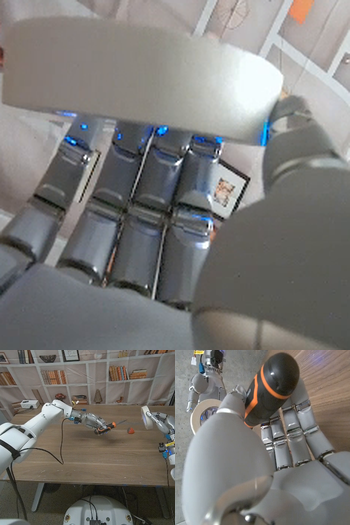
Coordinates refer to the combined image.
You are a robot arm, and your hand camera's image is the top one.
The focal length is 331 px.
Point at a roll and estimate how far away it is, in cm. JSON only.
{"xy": [139, 73], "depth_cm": 9.2}
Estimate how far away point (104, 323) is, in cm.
6.4
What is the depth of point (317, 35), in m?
0.665
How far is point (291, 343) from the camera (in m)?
0.046
